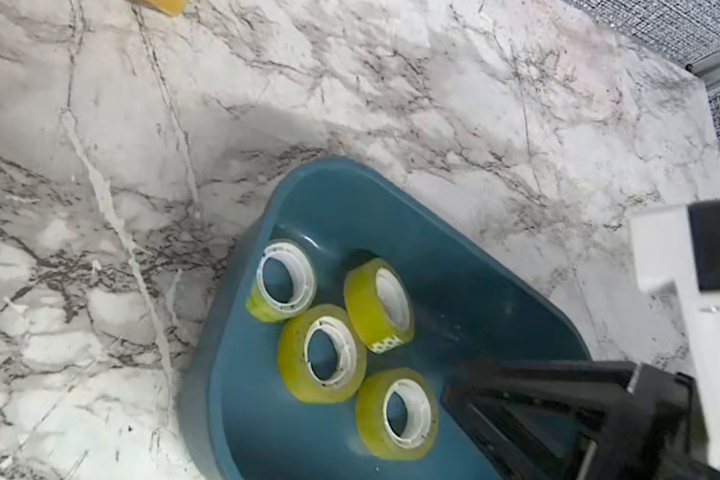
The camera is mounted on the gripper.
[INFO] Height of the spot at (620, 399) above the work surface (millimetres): 139
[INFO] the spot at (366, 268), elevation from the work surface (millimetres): 25
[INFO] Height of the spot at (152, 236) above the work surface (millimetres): 0
